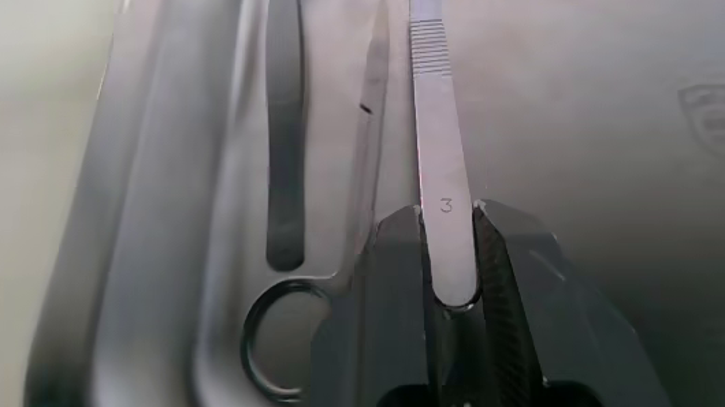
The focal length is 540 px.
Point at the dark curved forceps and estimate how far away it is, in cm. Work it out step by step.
Position in the image: (283, 114)
Opposite edges: (265, 78), (305, 81)
Span in pixels = √((305 − 265)² + (81 − 78)²) = 40 px
Physical span ≈ 1.0 cm
Distance = focal length × physical span ÷ span in pixels = 540 × 1.0 ÷ 40 = 13.5 cm
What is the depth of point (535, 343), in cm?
6.2
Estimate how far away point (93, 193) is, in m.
0.104
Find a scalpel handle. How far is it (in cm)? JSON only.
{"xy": [434, 133], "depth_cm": 10.8}
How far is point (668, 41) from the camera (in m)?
0.146
